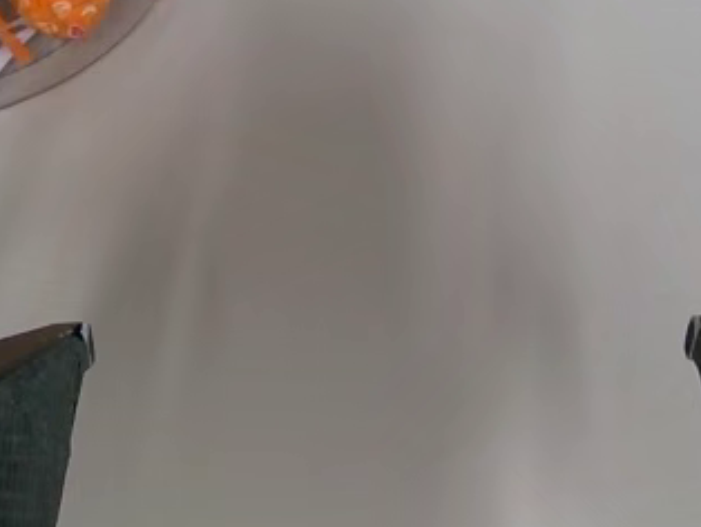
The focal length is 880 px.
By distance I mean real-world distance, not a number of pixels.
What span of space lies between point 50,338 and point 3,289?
0.102 meters

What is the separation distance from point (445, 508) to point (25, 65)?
0.446ft

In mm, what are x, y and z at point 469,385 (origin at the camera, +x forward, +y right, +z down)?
(170, 23, 24)

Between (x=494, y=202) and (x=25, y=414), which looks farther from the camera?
(x=494, y=202)

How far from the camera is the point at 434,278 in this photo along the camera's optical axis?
0.182 metres

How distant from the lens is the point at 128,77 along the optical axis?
0.703ft

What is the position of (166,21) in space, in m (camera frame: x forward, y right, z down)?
(0.222, -0.046, -0.061)

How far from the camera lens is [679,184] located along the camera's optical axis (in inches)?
7.65

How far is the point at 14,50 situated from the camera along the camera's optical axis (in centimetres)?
20.0

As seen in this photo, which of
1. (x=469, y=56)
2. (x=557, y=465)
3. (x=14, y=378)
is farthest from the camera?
(x=469, y=56)

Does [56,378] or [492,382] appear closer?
[56,378]

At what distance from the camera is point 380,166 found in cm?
19.7

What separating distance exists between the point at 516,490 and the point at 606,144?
0.084 m

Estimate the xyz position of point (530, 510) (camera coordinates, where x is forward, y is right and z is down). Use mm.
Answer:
(157, 32, 45)

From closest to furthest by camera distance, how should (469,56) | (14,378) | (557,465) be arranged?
(14,378) → (557,465) → (469,56)

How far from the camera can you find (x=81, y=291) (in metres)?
0.185

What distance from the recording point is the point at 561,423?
0.543 ft

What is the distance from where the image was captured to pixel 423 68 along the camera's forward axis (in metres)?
0.210

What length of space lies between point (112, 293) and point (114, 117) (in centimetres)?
4.8

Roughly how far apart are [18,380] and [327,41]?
0.152m

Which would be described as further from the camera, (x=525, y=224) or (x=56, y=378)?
(x=525, y=224)

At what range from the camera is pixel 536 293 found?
0.180 metres

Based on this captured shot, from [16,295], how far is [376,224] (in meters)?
0.077
